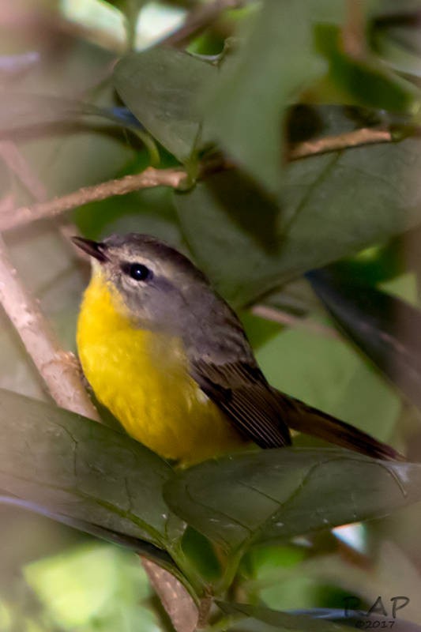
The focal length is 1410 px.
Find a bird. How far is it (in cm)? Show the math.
Pixel: (183, 361)
Endpoints: (72, 238), (401, 458)
Span in the image = sqrt((401 - 72)^2 + (458 - 238)^2) = 396 px
Actual span ≈ 12.0 cm
Distance from the camera = focal length * actual span / span in the image = 1410 * 12.0 / 396 = 42.7 cm
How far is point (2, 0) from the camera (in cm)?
37.0
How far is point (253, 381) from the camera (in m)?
0.436
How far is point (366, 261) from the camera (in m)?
0.423
